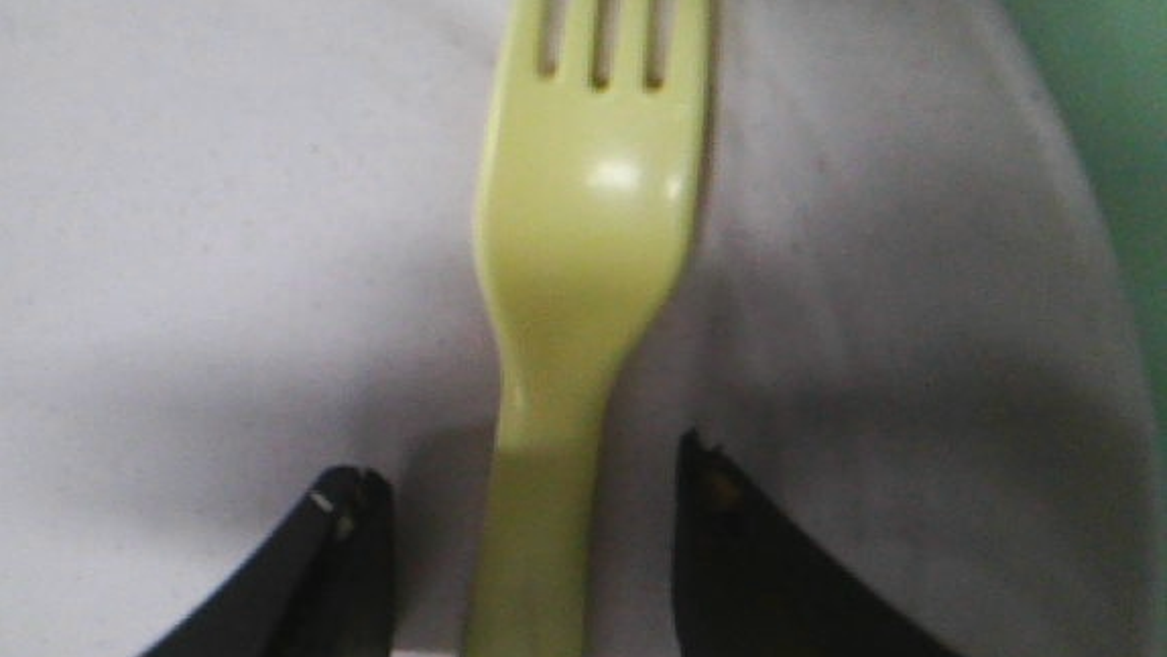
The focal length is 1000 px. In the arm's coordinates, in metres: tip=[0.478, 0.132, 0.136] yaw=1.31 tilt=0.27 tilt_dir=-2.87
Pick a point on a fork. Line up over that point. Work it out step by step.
Fork: pixel (590, 175)
Where the gripper would land: (535, 540)
Gap right in the image ≈ 0.007 m
Gap up in the image ≈ 0.042 m
Image right, in the arm's axes = (cos(yaw), sin(yaw)) = (cos(1.31), sin(1.31)) = (0.258, 0.966)
Image up, in the arm's axes = (-sin(yaw), cos(yaw)) = (-0.966, 0.258)
Move = gap right × image right + gap up × image up = 0.007 × (0.258, 0.966) + 0.042 × (-0.966, 0.258) = (-0.039, 0.018) m
Target = tip + move = (0.478, 0.132) + (-0.039, 0.018) = (0.439, 0.150) m
Length of the move = √((-0.039)² + 0.018²) = 0.043 m
Lined up before moving (within 0.02 m)? 0.043 ≥ 0.02, so no
